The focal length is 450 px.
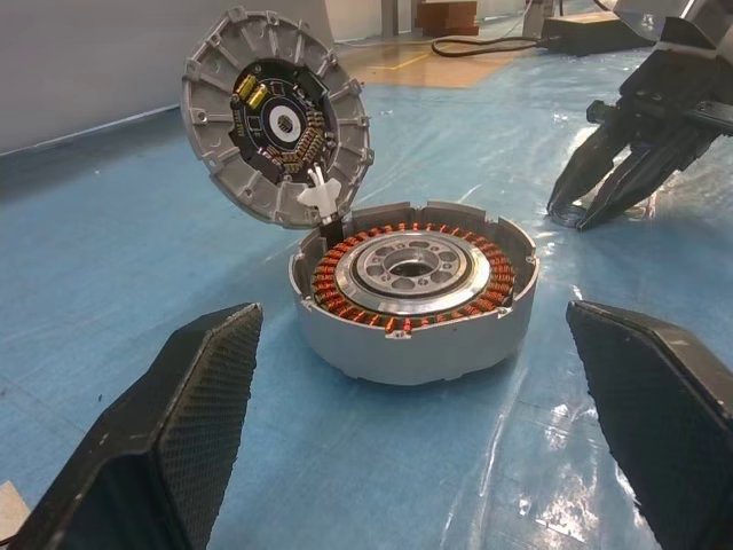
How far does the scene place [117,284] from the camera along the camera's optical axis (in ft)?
0.777

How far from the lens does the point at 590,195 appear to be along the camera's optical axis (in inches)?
11.01

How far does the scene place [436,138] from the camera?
0.414 metres

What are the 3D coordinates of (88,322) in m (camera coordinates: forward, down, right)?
(0.211, 0.020, -0.131)

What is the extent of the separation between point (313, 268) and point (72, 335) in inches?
4.56

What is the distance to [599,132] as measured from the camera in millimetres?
272

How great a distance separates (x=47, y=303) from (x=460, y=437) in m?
0.214

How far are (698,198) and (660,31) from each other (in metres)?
0.109

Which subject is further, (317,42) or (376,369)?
(317,42)

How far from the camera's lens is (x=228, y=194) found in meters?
0.172

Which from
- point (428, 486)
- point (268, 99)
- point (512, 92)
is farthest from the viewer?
point (512, 92)

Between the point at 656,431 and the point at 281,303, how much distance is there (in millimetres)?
166

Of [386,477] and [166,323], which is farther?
[166,323]

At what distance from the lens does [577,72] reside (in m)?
0.607

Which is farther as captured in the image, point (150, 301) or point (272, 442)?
point (150, 301)

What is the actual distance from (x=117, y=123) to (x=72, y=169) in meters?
0.158

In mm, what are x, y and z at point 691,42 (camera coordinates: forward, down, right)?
(233, -125, 170)

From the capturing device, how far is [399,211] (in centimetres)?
21.5

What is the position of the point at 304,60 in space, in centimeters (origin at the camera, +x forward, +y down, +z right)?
(19.9, -9.8, -2.8)

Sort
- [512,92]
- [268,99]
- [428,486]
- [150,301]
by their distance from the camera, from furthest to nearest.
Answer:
[512,92] → [150,301] → [268,99] → [428,486]

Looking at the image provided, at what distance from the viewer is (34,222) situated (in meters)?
0.317

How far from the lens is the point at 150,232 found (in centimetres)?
28.7

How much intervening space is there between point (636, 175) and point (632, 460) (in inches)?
8.22
